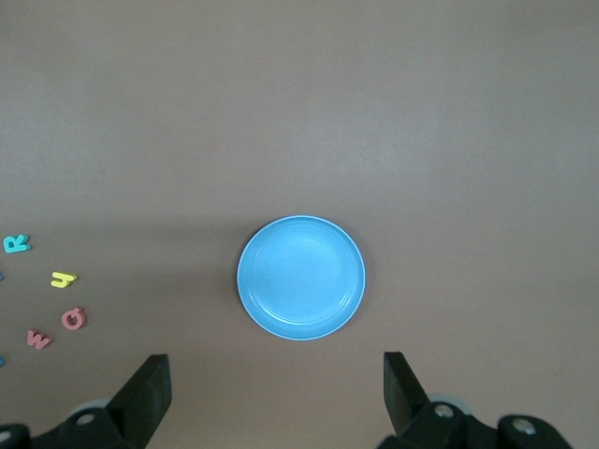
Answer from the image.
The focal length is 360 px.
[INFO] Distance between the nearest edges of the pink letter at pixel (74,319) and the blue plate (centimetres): 25.6 cm
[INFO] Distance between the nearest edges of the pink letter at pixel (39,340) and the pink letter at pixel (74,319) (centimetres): 3.1 cm
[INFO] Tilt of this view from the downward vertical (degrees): 7°
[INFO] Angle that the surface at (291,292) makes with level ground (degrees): 1°
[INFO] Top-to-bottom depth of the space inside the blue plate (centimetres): 1.9 cm
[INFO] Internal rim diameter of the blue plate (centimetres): 18.6 cm
